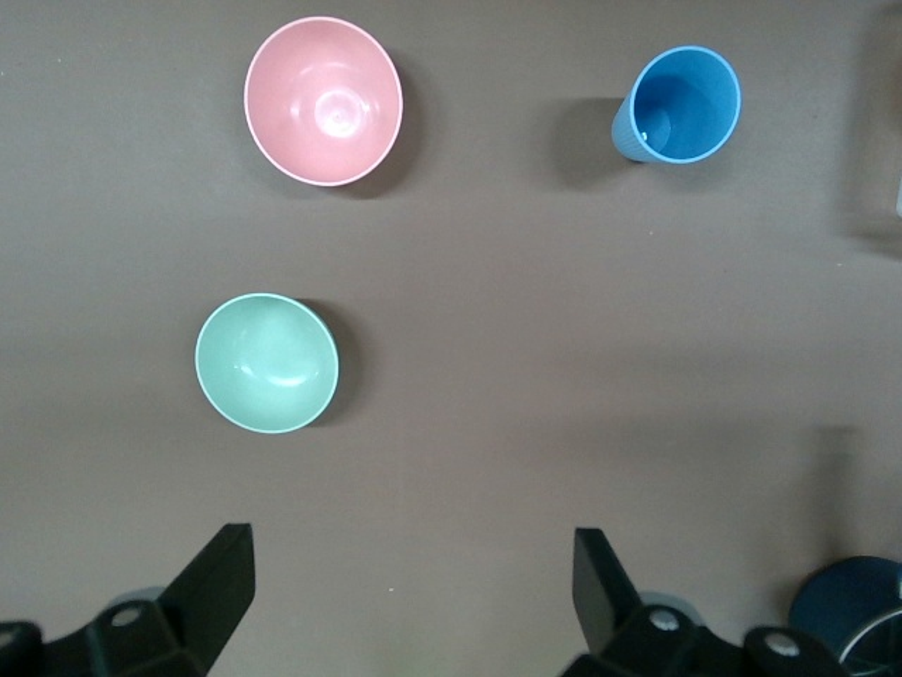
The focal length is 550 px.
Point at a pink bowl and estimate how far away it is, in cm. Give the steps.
Location: (324, 105)
Edge pixels: (244, 101), (402, 101)
Span in the image = 402 − 244 = 158 px
True span ≈ 13.6 cm
Depth = focal length × true span ÷ span in the image = 550 × 13.6 ÷ 158 = 47.3 cm
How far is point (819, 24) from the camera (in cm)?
48.9
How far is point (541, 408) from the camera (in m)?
0.57
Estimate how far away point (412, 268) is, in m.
0.54
